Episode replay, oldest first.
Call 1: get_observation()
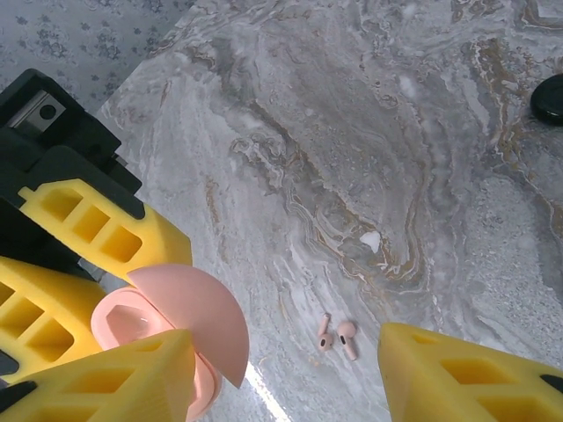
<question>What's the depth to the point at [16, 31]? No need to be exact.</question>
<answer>Roughly 21 inches.</answer>
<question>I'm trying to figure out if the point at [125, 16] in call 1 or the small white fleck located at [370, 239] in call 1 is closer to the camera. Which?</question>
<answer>That would be the small white fleck located at [370, 239] in call 1.</answer>
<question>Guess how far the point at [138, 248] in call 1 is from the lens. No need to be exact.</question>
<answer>The depth is 5 inches.</answer>
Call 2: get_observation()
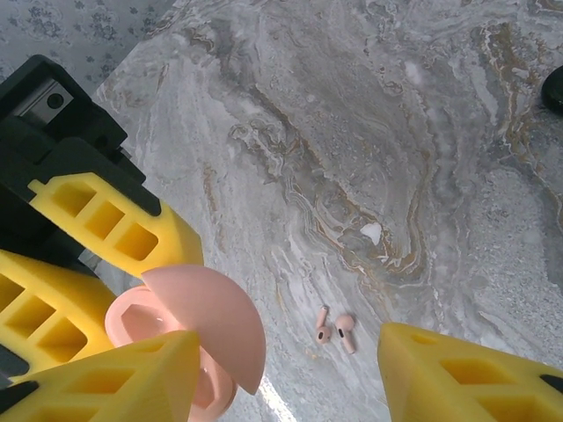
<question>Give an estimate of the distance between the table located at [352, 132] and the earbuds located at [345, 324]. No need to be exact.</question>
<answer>Around 8 inches.</answer>
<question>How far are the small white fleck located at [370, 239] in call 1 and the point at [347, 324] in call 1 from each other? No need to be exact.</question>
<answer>It's about 3 inches.</answer>
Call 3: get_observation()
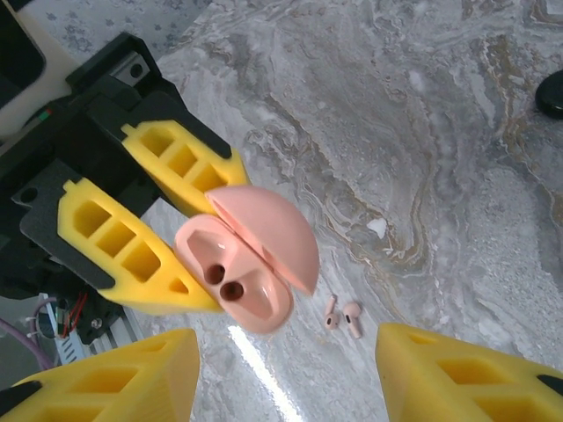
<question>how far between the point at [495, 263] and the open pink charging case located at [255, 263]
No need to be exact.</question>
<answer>About 11 inches, straight-line.</answer>
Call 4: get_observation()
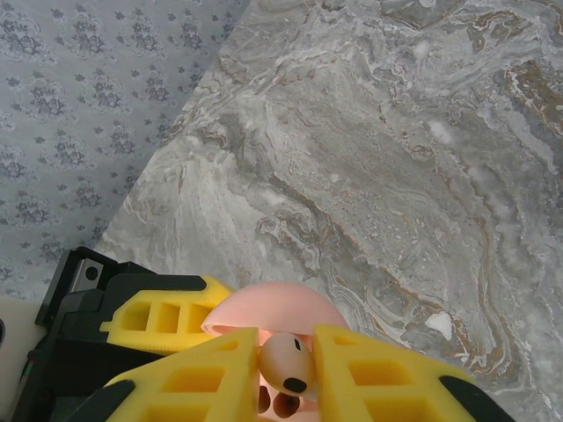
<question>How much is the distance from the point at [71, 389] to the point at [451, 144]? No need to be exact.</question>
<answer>Roughly 13 inches.</answer>
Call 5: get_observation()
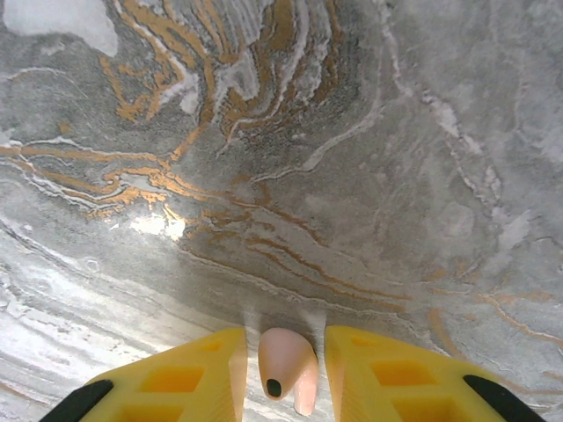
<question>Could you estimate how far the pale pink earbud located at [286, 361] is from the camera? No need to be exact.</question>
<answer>About 3 inches from the camera.</answer>
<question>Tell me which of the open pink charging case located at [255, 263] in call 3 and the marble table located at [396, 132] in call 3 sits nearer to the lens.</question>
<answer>The open pink charging case is closer.</answer>
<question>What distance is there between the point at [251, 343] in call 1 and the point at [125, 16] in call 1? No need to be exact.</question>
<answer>Somewhere around 24 inches.</answer>
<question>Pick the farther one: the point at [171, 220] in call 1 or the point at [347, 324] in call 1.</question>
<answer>The farther one is the point at [171, 220] in call 1.</answer>
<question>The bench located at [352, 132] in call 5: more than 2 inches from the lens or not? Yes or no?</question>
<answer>Yes</answer>
